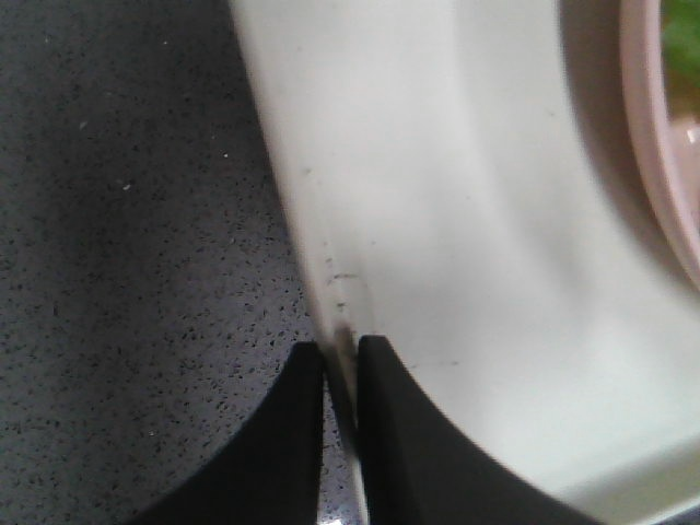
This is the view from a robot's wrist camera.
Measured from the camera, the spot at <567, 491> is 14.4 cm away.
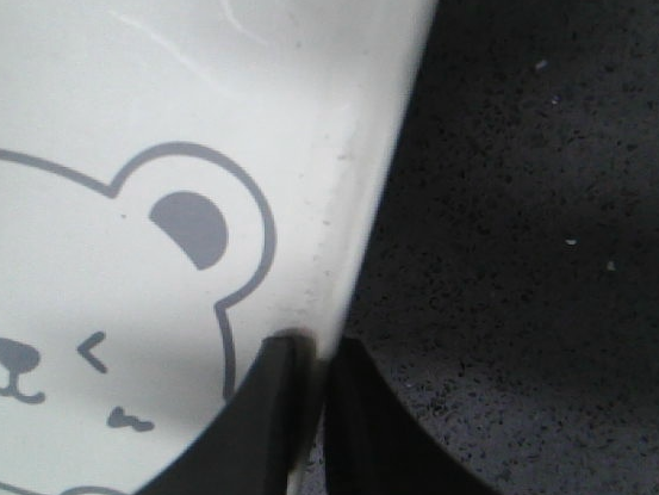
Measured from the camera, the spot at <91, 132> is 11.8 cm away.
